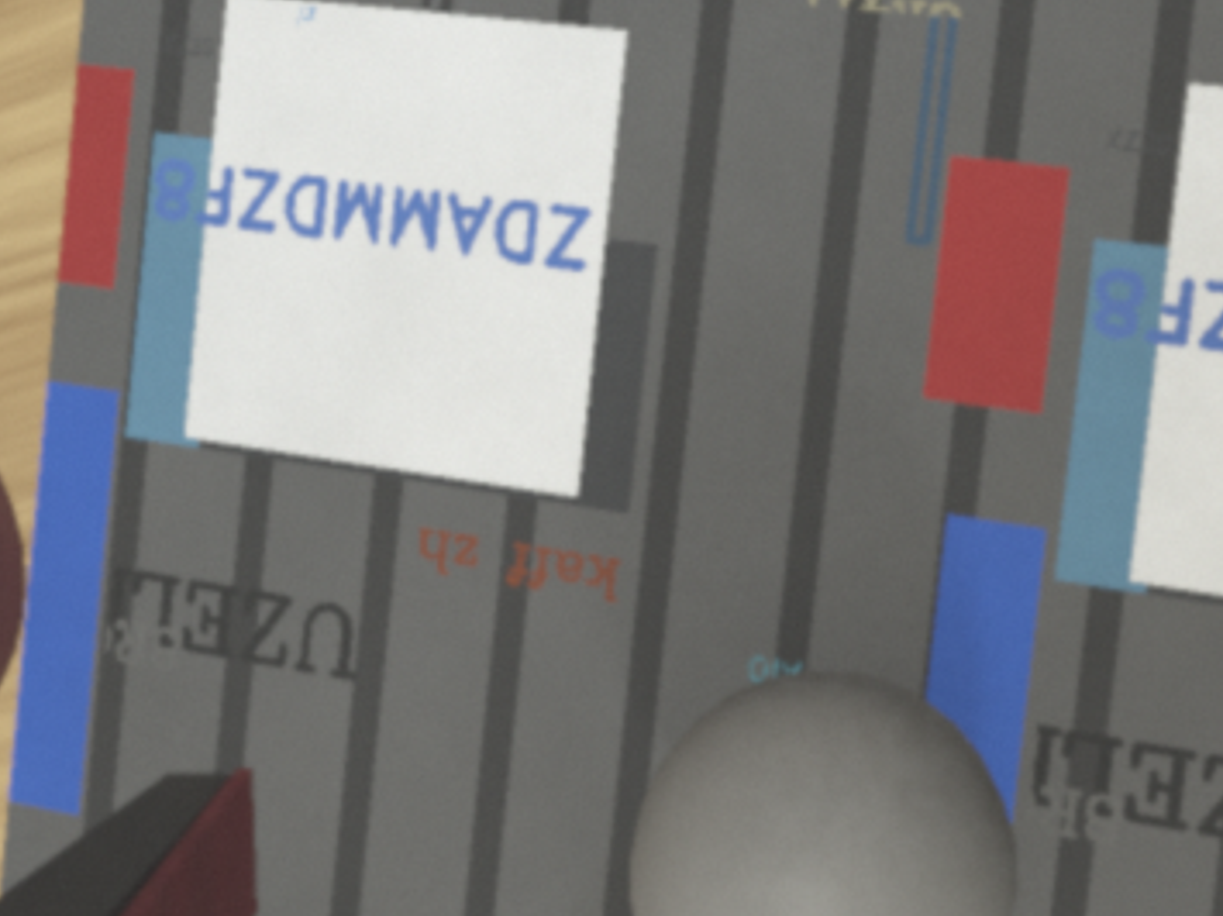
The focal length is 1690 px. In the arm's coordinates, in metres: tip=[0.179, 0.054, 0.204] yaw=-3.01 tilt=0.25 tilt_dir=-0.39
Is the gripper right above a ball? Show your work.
Ball: pixel (825, 876)
Spot straight below the gripper: (1022, 497)
Error right in the picture ≈ -0.024 m
Error up in the picture ≈ -0.050 m
Picture right, in the arm's axes = (cos(yaw), sin(yaw)) = (cos(-3.01), sin(-3.01)) = (-0.991, -0.131)
Picture up, in the arm's axes = (-sin(yaw), cos(yaw)) = (0.131, -0.991)
Move = error right × picture right + error up × picture up = -0.024 × (-0.991, -0.131) + (-0.050) × (0.131, -0.991) = (0.017, 0.053) m
Target = tip + move = (0.179, 0.054) + (0.017, 0.053) = (0.196, 0.107) m
Distance to move = √(0.017² + 0.053²) = 0.056 m
Lined up (within 0.02 m)? 0.056 ≥ 0.02, so no
